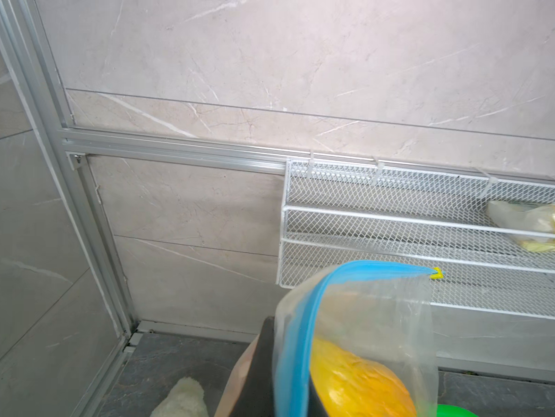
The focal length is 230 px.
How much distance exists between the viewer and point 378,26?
26.9 cm

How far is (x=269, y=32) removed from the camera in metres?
0.28

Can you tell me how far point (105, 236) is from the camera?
0.46 meters

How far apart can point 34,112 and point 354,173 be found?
463 millimetres

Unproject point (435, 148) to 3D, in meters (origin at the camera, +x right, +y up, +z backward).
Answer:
(0.229, 0.081, -0.333)

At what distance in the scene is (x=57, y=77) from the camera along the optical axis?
325mm

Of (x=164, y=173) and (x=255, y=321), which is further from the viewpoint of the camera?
(x=255, y=321)

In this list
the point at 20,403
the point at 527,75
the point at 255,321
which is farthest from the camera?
the point at 255,321

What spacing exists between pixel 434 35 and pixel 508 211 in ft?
0.73

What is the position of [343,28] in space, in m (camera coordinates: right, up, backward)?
(0.080, 0.203, -0.273)

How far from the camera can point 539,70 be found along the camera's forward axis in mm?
275

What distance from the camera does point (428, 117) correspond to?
0.31 metres

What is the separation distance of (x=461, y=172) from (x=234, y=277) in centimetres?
43.5

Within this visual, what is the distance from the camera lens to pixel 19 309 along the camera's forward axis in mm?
349

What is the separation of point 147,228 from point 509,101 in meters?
0.60

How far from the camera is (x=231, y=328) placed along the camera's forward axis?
0.58 metres

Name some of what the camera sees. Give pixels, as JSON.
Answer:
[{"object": "yellow slider", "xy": [436, 272]}, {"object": "clear zip-top bag", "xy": [378, 317]}]

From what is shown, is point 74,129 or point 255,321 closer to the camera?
point 74,129
